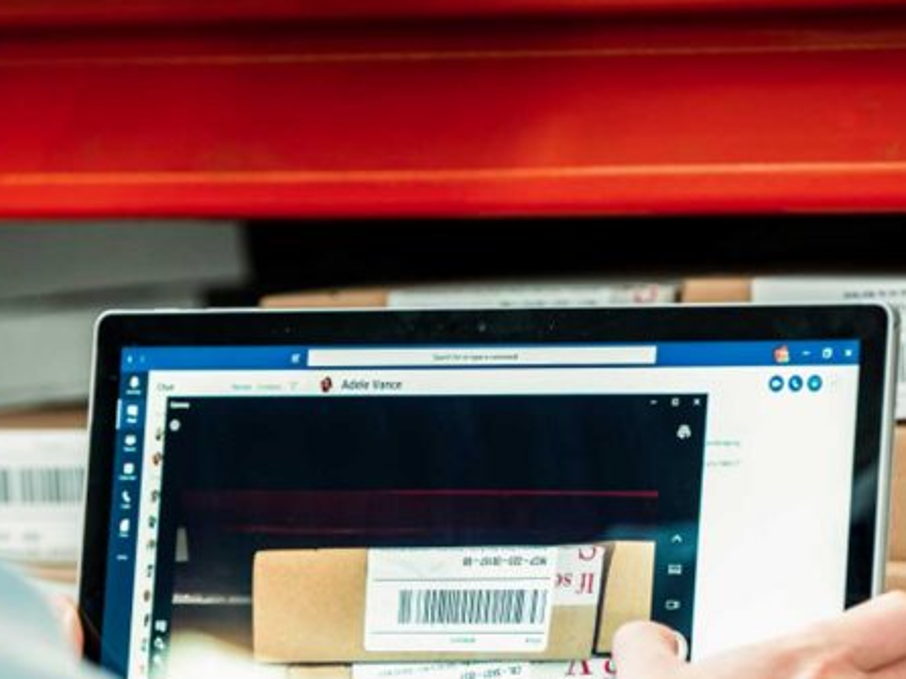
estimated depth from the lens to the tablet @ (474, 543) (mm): 1086
